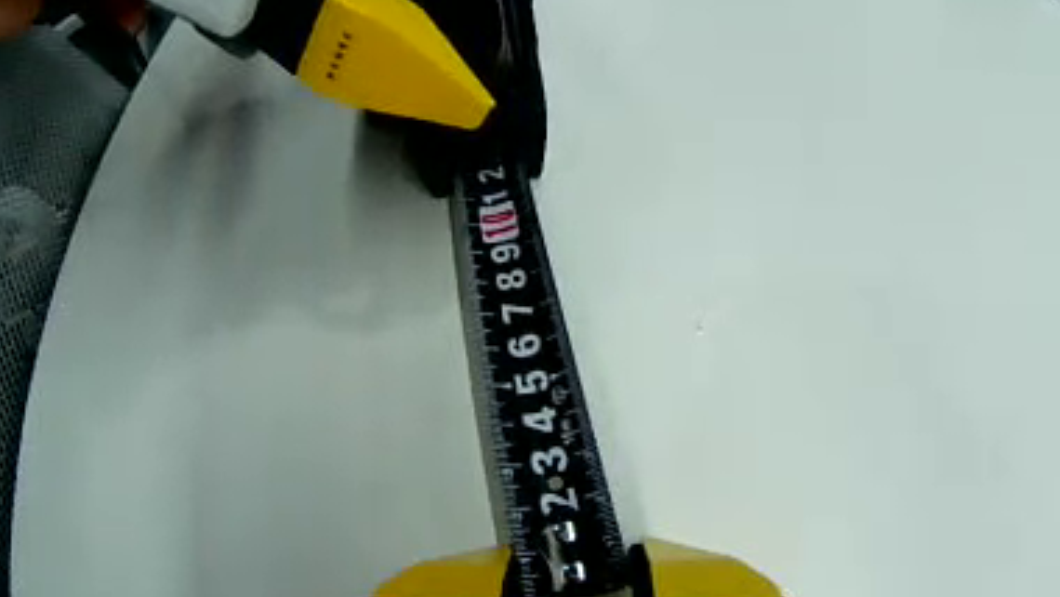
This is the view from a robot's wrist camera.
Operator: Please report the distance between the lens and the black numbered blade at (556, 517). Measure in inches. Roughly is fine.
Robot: ~5 inches
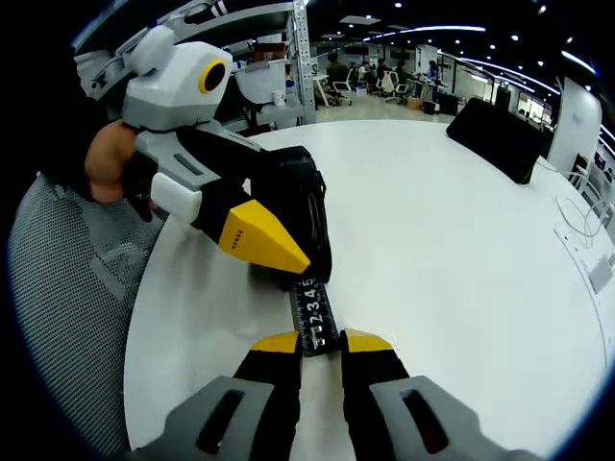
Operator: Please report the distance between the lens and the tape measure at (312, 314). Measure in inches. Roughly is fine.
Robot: ~5 inches
